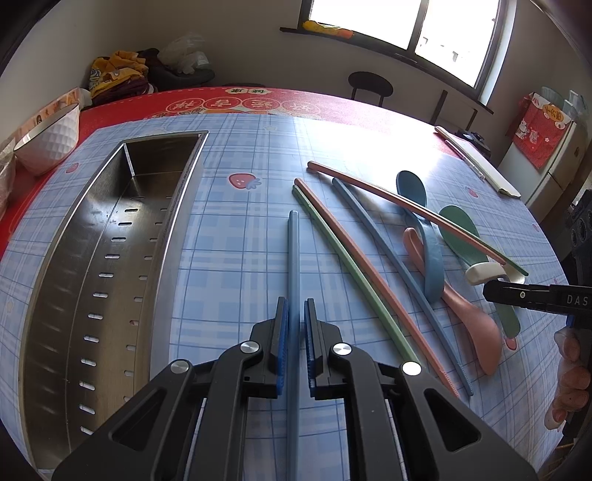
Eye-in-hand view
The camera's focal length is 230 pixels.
The spot at pixel (311, 85): how much farther than the spot at pixel (285, 147), in mm?
How much farther the spot at pixel (311, 85) is than the spot at pixel (285, 147) from the camera: 734 mm.
ok so the spot at pixel (157, 144) and the spot at pixel (273, 91), which one is further away from the camera in this shot
Depth comparison of the spot at pixel (157, 144) and the spot at pixel (273, 91): the farther is the spot at pixel (273, 91).
Depth reading at the spot at pixel (413, 144), in mm?
From the viewpoint of this photo, the spot at pixel (413, 144) is 349 mm away.
How far into the scene is the spot at pixel (126, 235), counting from the camera, in mm?
The camera sees the spot at pixel (126, 235) at a depth of 142 mm.
I need to know if the spot at pixel (247, 238) is closer than 70 mm to the camera.
No.
